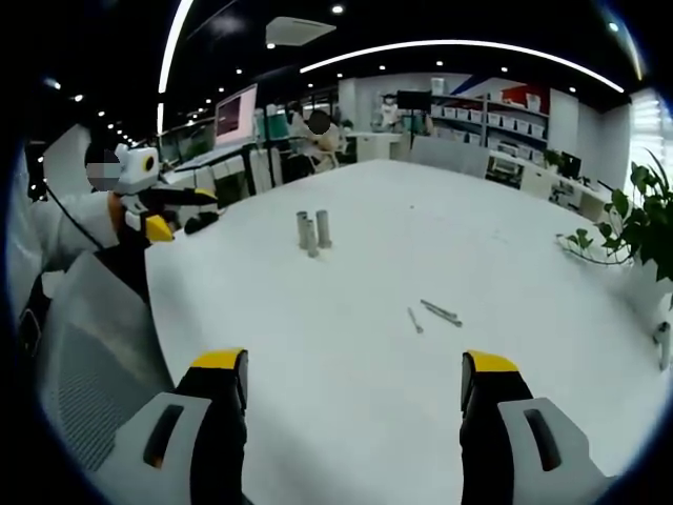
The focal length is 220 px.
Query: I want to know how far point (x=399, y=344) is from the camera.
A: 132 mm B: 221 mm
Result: B
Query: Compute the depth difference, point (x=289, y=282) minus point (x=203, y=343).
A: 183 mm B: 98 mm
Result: B
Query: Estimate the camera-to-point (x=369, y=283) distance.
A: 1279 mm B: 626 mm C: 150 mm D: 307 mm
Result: D
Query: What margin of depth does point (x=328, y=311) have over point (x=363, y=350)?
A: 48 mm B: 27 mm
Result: A
